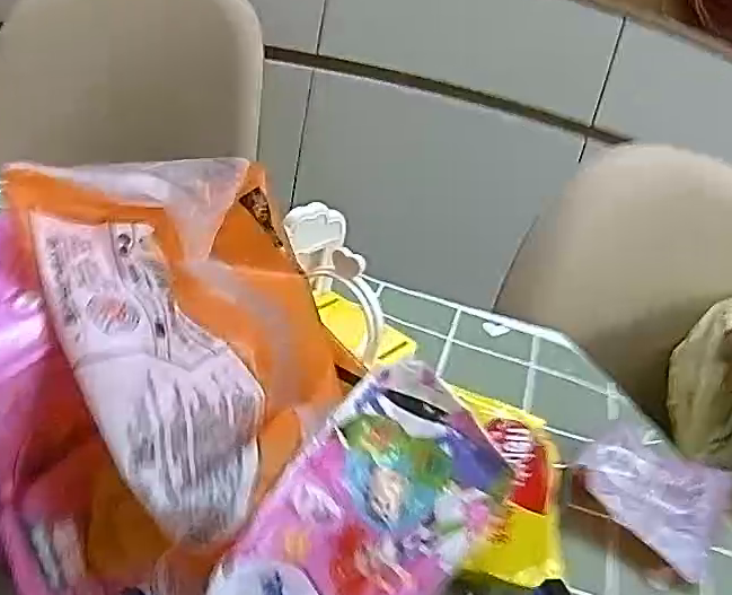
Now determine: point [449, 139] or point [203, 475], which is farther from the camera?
Point [449, 139]
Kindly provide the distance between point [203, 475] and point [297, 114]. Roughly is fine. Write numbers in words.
Nine hundred thirty-three millimetres
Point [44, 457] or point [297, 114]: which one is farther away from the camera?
Point [297, 114]
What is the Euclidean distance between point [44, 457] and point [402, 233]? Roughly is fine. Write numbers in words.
Nine hundred forty-six millimetres
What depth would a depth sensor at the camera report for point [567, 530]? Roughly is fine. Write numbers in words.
Two hundred seventy-six millimetres
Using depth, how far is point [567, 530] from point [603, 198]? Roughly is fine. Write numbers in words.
Two hundred forty millimetres
